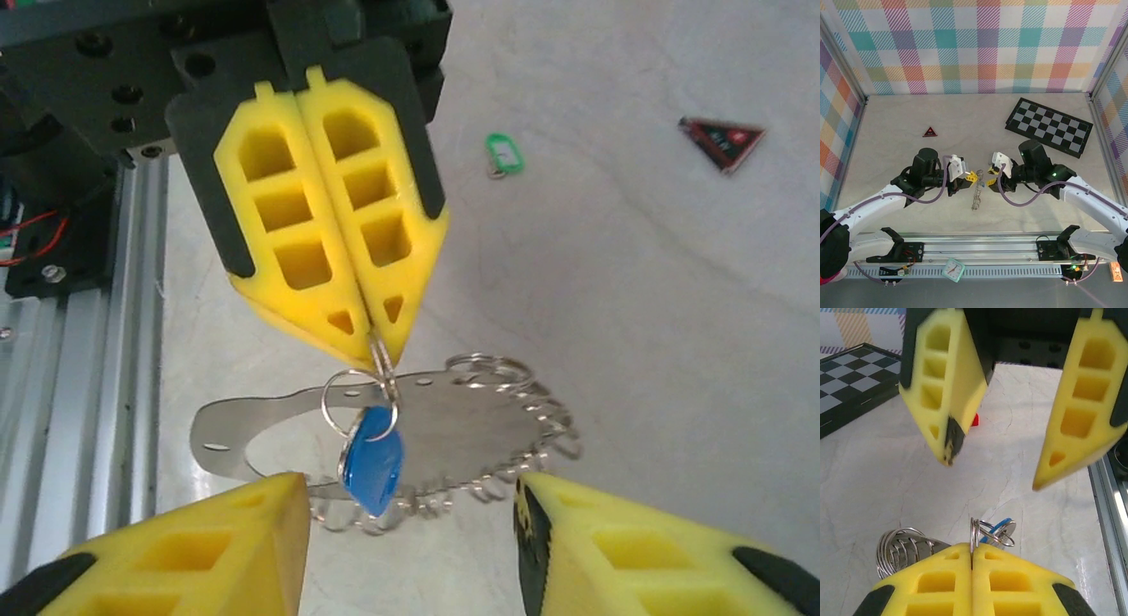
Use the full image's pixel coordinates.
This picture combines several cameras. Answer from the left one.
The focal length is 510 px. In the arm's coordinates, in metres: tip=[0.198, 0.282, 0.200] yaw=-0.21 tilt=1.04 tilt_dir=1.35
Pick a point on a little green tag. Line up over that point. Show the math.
Little green tag: at (504, 156)
Spot straight below the gripper: (406, 588)
Gap right in the image ~ 0.083 m
Gap up in the image ~ 0.310 m
Image right, in the arm's axes = (cos(yaw), sin(yaw)) = (cos(-0.21), sin(-0.21)) = (0.978, -0.208)
Image up, in the arm's axes = (-sin(yaw), cos(yaw)) = (0.208, 0.978)
Move = gap right * image right + gap up * image up = 0.083 * (0.978, -0.208) + 0.310 * (0.208, 0.978) = (0.146, 0.286) m
New position = tip + move = (0.198, 0.282) + (0.146, 0.286) = (0.344, 0.568) m
Distance to move = sqrt(0.146**2 + 0.286**2) = 0.321 m
Lined up before moving (within 0.02 m)? 0.321 >= 0.02, so no
